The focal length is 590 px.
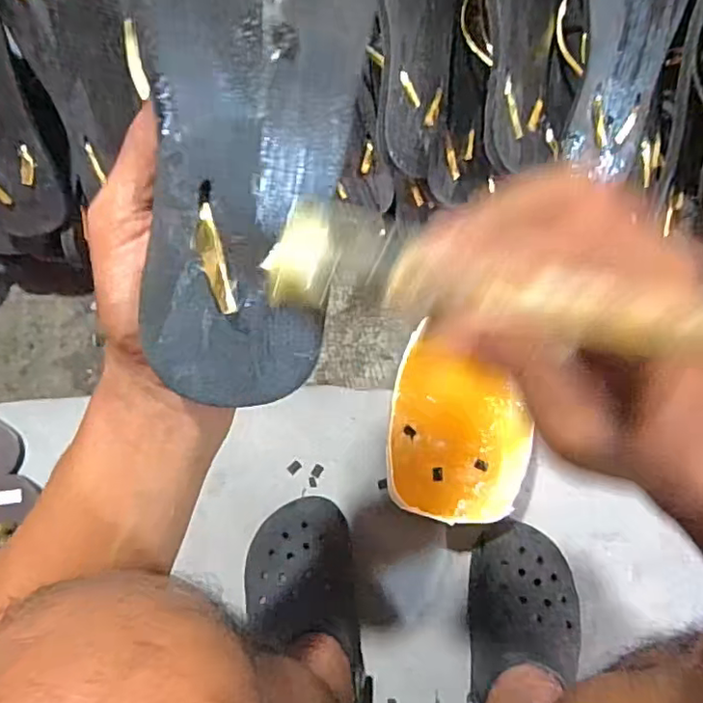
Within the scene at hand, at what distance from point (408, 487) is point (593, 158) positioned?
35.1 centimetres

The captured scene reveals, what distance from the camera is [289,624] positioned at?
20.67 inches

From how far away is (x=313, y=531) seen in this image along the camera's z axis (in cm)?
55.3

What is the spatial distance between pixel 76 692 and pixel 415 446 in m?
0.469

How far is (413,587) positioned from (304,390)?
23.4cm

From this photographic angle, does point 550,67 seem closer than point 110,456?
No

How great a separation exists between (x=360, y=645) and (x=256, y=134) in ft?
1.680

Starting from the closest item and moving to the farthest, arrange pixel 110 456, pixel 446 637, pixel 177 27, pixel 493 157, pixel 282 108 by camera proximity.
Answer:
pixel 177 27
pixel 282 108
pixel 110 456
pixel 493 157
pixel 446 637

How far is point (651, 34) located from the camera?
0.503 meters

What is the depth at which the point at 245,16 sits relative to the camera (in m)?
0.208

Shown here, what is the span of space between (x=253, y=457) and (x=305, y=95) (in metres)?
0.456

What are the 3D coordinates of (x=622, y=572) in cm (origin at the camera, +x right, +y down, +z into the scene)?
(27.6, 22.5, 57.1)

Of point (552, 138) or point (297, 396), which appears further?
point (297, 396)

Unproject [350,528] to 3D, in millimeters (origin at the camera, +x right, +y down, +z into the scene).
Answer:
(0, 183, 592)

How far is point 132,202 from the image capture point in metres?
0.221

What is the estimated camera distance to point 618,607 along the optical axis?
0.566 meters

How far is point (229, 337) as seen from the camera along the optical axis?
0.748 ft

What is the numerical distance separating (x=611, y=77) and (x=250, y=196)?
0.426 m

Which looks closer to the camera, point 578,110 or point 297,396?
point 578,110

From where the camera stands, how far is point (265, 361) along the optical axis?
239mm

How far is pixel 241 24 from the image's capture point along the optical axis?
0.207 metres

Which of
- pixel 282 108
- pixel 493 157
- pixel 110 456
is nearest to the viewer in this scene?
pixel 282 108

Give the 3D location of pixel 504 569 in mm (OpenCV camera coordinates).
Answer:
(147, 209, 540)
